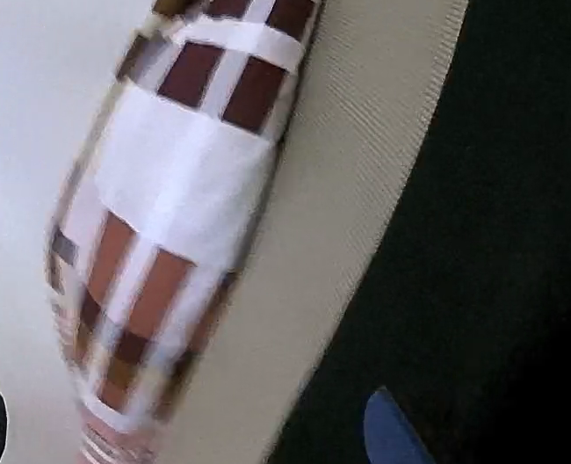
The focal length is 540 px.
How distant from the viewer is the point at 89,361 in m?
0.487

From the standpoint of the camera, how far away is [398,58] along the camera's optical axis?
0.261m

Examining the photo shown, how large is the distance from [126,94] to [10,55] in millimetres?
152

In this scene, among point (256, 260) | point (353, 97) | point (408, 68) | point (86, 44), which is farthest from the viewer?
point (86, 44)

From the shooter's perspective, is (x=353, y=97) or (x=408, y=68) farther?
(x=353, y=97)

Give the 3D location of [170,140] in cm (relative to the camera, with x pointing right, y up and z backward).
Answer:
(-9.0, 7.3, -41.7)

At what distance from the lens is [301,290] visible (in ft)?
1.008

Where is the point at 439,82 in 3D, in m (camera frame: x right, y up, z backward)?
(0.069, 0.065, -0.225)

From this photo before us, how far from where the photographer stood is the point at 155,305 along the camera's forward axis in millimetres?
440

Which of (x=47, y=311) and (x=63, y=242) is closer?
(x=63, y=242)

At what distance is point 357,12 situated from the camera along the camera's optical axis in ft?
1.030

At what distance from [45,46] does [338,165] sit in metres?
0.380

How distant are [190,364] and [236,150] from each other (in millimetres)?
196

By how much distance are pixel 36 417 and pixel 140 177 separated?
1.838ft

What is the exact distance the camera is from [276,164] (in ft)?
1.309

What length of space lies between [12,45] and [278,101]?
313 mm

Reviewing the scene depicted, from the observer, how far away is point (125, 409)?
48.1 cm

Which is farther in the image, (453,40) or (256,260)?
(256,260)

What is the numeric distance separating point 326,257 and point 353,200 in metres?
0.035

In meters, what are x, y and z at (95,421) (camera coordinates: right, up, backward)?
(-0.189, -0.195, -0.502)

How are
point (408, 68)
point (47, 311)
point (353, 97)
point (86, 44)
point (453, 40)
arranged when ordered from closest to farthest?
point (453, 40)
point (408, 68)
point (353, 97)
point (86, 44)
point (47, 311)

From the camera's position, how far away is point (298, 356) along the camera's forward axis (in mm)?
291

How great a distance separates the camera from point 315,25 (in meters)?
0.379
